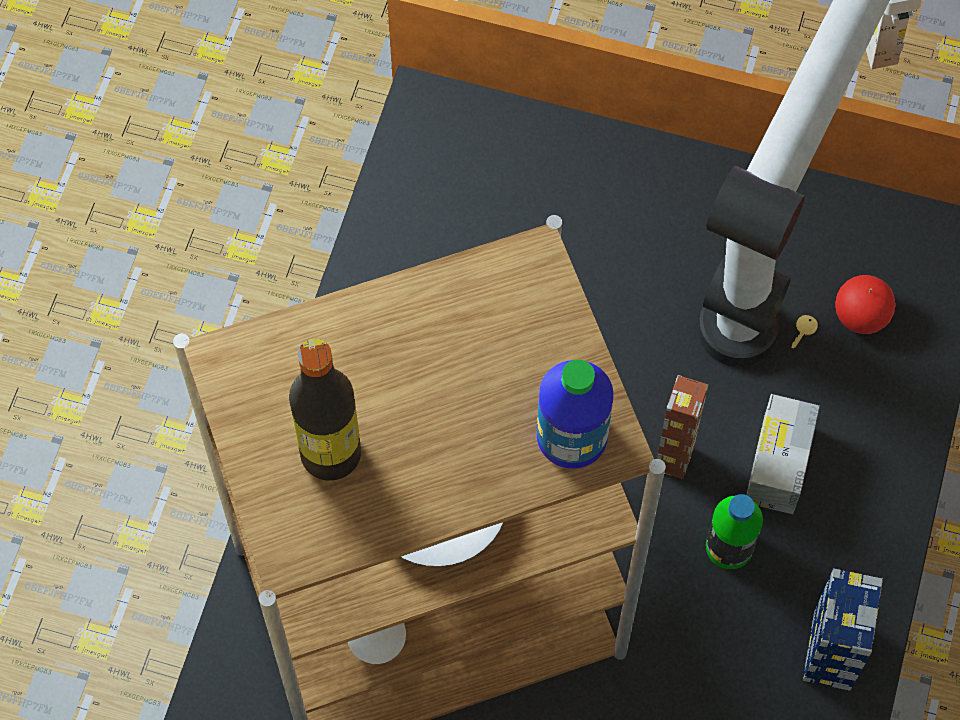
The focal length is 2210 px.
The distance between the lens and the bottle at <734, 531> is 267cm.
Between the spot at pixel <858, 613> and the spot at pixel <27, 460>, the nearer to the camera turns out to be the spot at pixel <858, 613>.
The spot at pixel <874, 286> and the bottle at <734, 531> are 41cm apart.
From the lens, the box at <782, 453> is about 276cm away.
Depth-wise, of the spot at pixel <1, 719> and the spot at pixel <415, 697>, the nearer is the spot at pixel <415, 697>.
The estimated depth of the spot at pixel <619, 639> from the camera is 266cm.
